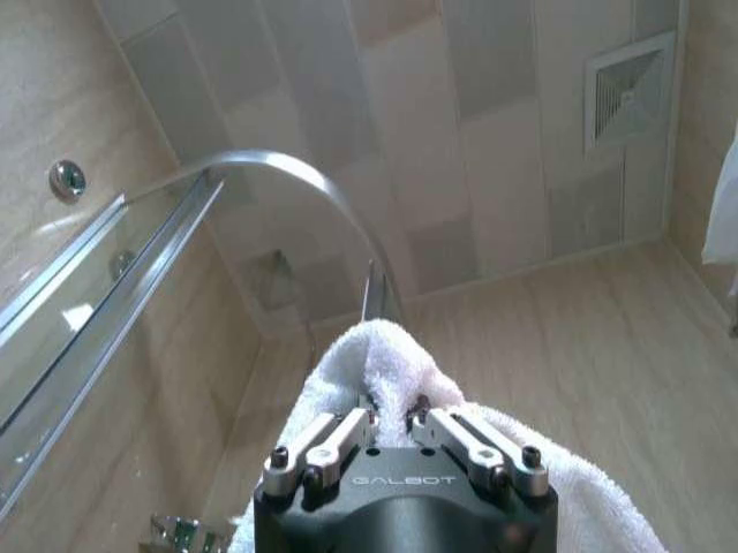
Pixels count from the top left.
### Relative to the camera, is point x=175, y=388 nearer than point x=159, y=219?
no

### How far is point x=55, y=28 from point x=159, y=219? Answer in centimetres.
59 centimeters

### Estimate the extra distance from the camera to point x=619, y=106 compared with point x=91, y=478. Answer in centimetres.
34 centimeters

### Pick the nearer of point x=55, y=28 and point x=72, y=313.
point x=72, y=313

### Distance from point x=175, y=388 to point x=91, y=478? Answer in centimetres.
39 centimeters

### Estimate the camera's range to point x=537, y=50. Answer in centimetres.
139 centimeters

### Checking: how far is point x=619, y=106 from point x=72, y=313? Answer in centimetres.
196 centimeters

